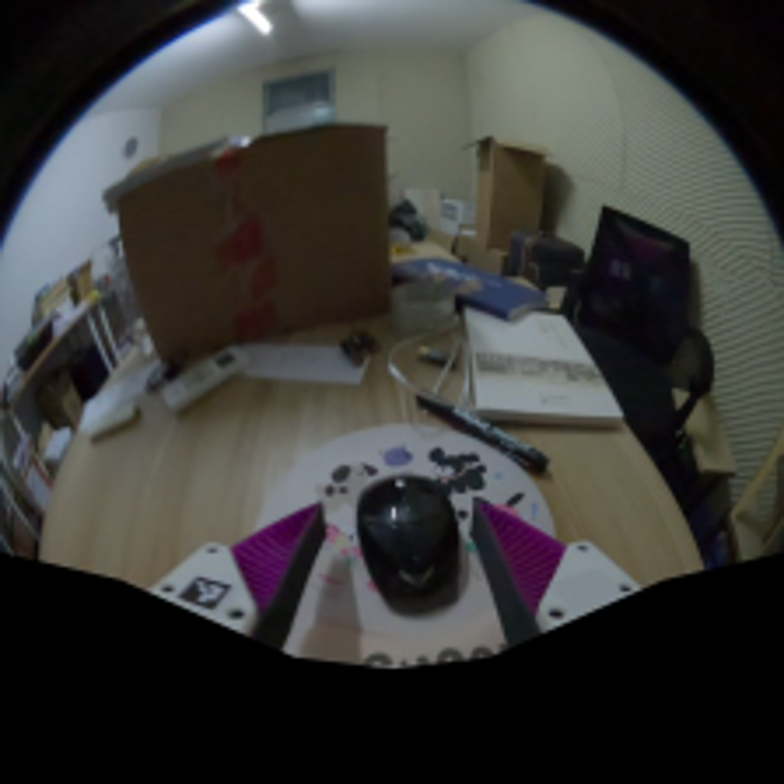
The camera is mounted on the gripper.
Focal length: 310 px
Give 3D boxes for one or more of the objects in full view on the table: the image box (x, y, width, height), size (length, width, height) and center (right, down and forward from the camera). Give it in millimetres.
black marker pen: [416, 396, 134, 76], [139, 15, 16], [83, 38, 277] mm

